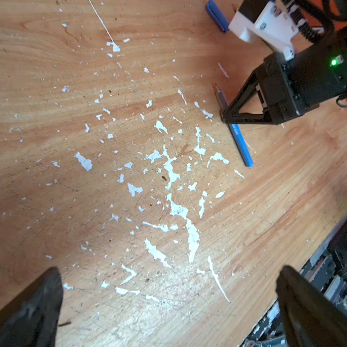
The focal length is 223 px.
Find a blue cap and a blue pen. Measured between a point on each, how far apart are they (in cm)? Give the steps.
Blue cap: pixel (217, 15), depth ≈ 37.8 cm
Blue pen: pixel (241, 144), depth ≈ 31.9 cm
Difference in the image plane ≈ 20.7 cm
Depth difference = 37.8 − 31.9 = 5.9 cm
Total distance = √(difference in the image plane² + depth difference²) = √(20.7² + 5.9²) = 21.5 cm
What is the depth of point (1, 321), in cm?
6.5
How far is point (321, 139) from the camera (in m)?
0.44
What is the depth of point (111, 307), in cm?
19.3
